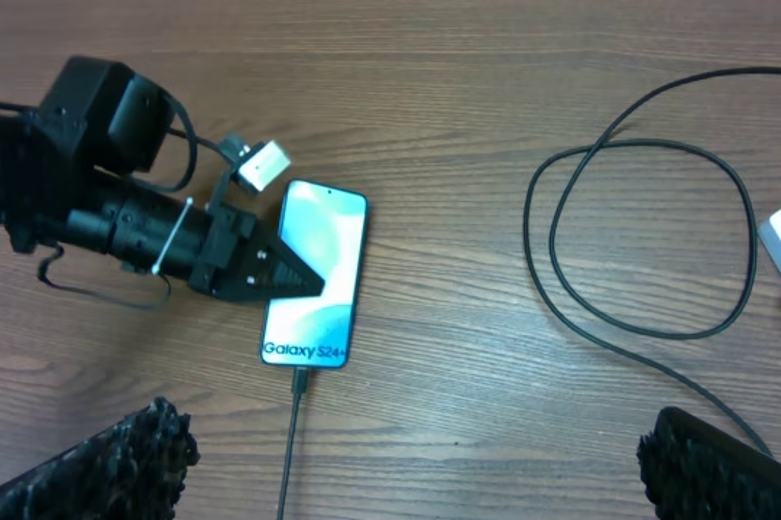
Query: pointing line of jaws within 5 cm of the phone at (324, 211)
Answer yes or no.
Result: No.
Query: How far is it, along the gripper's heading, from the fingertips to the phone at (324, 211), in centimetres? A rough figure will do. Tell me briefly.
Result: Roughly 35 cm ahead of the tips.
